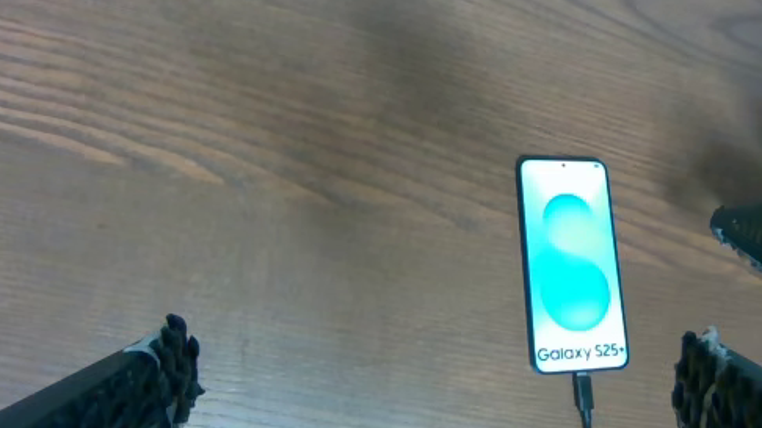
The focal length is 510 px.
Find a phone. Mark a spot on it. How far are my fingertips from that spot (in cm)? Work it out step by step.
Where the fingertips would meet: at (434, 368), depth ~ 9.5 cm
Phone: at (577, 326), depth ~ 36.8 cm
Forward = object depth - fingertip depth = 36.8 - 9.5 = 27.3 cm
Right of the fingertips ~ 10.0 cm
Down from the fingertips ~ 6.7 cm
Distance = sqrt(forward**2 + right**2 + down**2) = sqrt(27.3**2 + 10.0**2 + 6.7**2) = 29.8 cm
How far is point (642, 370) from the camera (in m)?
0.381
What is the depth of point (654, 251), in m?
0.411
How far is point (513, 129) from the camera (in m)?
0.406
